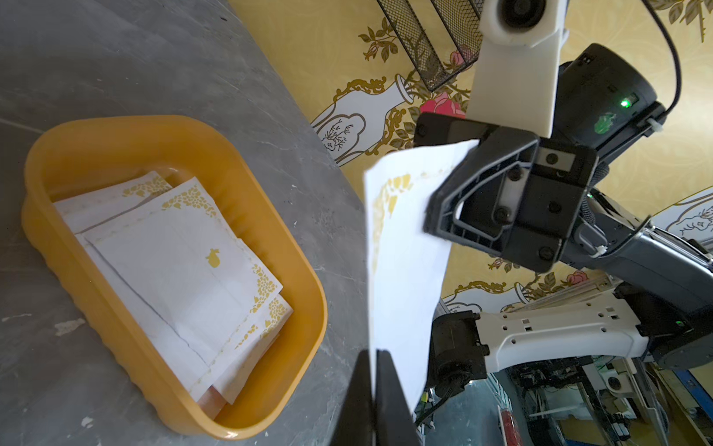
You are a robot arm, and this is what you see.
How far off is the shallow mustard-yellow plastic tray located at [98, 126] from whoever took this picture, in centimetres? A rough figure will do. Looks like 21 centimeters.
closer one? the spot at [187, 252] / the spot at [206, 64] The closer one is the spot at [187, 252].
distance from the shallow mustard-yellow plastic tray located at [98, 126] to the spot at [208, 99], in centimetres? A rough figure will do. Approximately 22 centimeters.
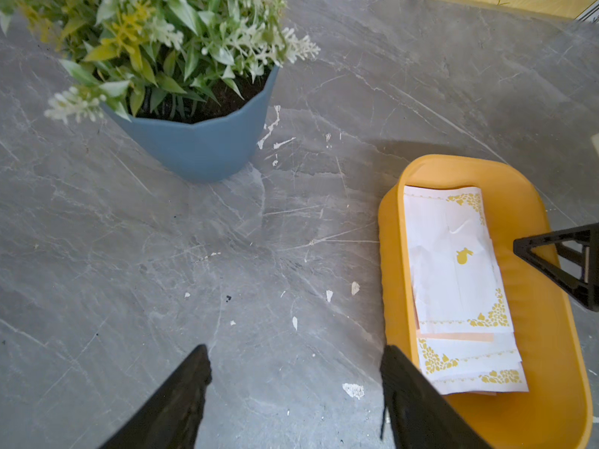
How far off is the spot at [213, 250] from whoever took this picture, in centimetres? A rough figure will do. Looks like 25 centimeters.
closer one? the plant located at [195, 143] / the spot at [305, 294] The closer one is the plant located at [195, 143].
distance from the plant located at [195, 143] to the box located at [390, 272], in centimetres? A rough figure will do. Approximately 19 centimeters.
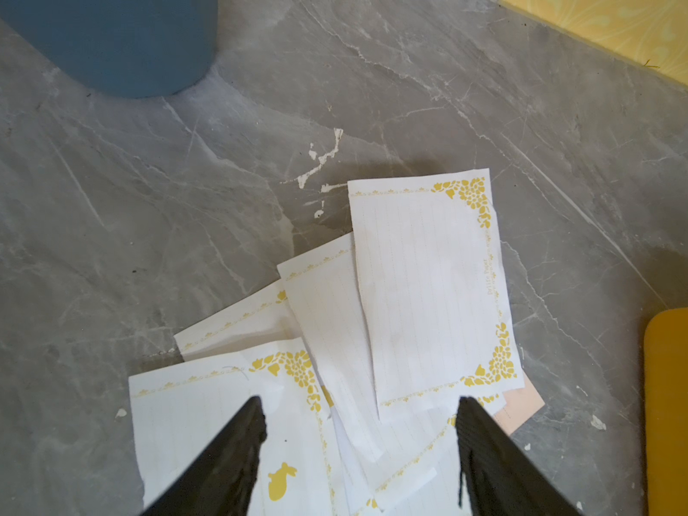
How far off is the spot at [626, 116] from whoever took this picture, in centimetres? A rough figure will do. Looks like 32 centimeters.
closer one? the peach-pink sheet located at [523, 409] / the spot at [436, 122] The closer one is the peach-pink sheet located at [523, 409].
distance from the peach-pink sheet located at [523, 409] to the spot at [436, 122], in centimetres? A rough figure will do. Approximately 22 centimeters.
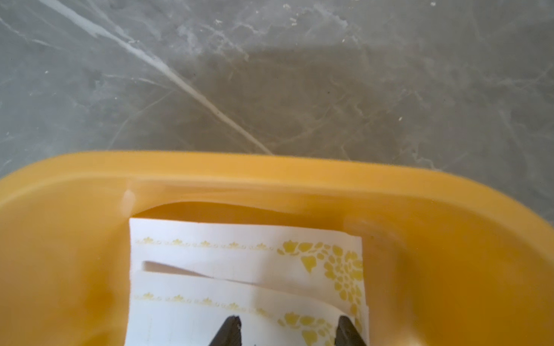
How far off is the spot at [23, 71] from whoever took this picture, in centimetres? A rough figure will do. Looks like 14 centimeters.
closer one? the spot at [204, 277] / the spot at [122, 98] The closer one is the spot at [204, 277].
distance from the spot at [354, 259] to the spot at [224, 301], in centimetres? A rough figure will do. Approximately 6 centimeters.
